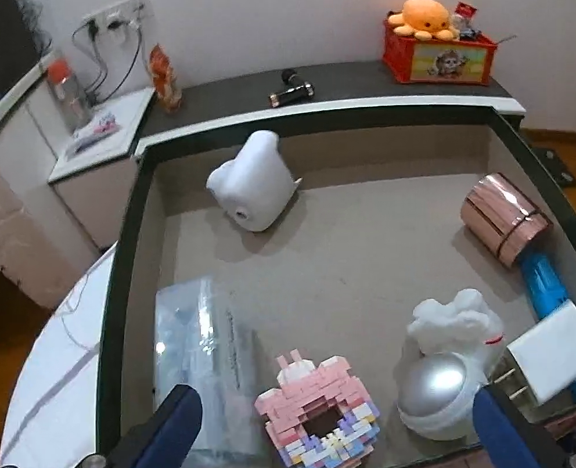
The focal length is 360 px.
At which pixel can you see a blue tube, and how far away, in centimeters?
(546, 278), 18.3 centimeters

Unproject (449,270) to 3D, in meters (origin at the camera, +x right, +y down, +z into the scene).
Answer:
(0.105, 0.022, 0.216)

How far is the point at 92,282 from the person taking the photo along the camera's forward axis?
25.5cm

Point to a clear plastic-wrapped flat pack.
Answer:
(209, 365)

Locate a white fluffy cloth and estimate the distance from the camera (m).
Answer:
(453, 321), 0.145 m

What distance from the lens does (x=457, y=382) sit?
0.130 m

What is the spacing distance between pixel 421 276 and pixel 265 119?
15.6 centimetres

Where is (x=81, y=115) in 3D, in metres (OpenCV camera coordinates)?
(-0.705, -0.420, 1.022)

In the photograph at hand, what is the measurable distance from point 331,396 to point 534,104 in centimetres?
169.6

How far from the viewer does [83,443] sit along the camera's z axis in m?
0.172

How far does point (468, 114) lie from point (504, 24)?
1222 mm

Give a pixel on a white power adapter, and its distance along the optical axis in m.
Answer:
(555, 353), 0.139 m

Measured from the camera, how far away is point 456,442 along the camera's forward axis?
0.146 meters

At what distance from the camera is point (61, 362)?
8.35 inches

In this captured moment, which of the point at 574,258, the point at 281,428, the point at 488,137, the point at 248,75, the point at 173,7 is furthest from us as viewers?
the point at 248,75

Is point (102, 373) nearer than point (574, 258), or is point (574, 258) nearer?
point (102, 373)

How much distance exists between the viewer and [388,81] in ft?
3.351

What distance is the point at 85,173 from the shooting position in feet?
3.005

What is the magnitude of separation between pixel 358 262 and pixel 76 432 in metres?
0.221

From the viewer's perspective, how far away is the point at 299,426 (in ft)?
0.482

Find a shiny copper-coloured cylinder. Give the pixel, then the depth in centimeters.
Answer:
[506, 223], 19.2 centimeters

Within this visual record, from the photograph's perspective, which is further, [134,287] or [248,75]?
[248,75]

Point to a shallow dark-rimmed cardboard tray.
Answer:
(122, 278)
